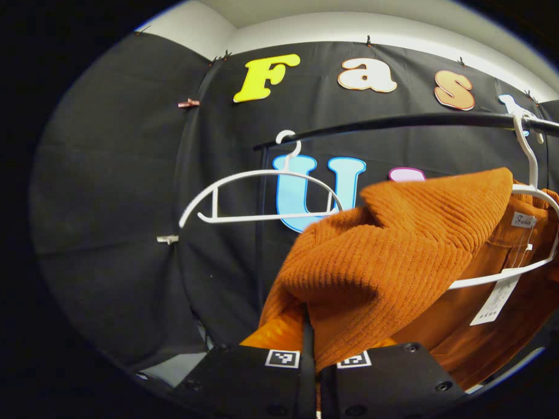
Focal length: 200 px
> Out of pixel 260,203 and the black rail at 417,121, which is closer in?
black rail at 417,121
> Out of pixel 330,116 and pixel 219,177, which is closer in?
pixel 330,116
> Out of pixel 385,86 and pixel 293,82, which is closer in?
pixel 385,86
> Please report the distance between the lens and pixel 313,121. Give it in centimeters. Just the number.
63.9
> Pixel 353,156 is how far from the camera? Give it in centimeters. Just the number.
59.4
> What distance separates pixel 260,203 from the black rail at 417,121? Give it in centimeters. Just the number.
40.0
